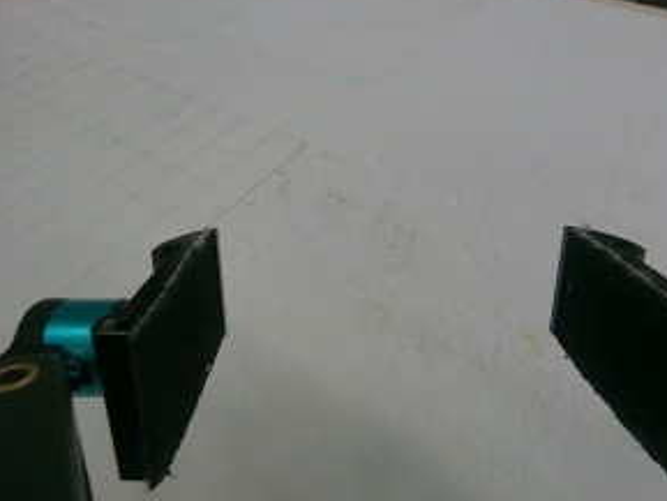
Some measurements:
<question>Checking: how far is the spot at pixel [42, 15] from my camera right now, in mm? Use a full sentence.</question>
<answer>In camera coordinates, the spot at pixel [42, 15] has a depth of 344 millimeters.</answer>
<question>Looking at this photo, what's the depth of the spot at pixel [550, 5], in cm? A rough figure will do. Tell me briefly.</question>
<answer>The depth of the spot at pixel [550, 5] is 35 centimeters.</answer>
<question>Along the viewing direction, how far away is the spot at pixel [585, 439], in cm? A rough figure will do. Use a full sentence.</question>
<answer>The spot at pixel [585, 439] lies at roughly 14 centimeters from the camera.</answer>
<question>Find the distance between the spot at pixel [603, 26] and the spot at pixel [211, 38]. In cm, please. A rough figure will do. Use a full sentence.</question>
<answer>Measured point to point, the spot at pixel [603, 26] and the spot at pixel [211, 38] are 26 centimeters apart.</answer>
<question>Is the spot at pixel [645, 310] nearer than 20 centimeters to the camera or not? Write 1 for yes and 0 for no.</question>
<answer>1</answer>
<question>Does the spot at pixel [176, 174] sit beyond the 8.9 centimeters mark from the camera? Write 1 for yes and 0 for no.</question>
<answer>1</answer>
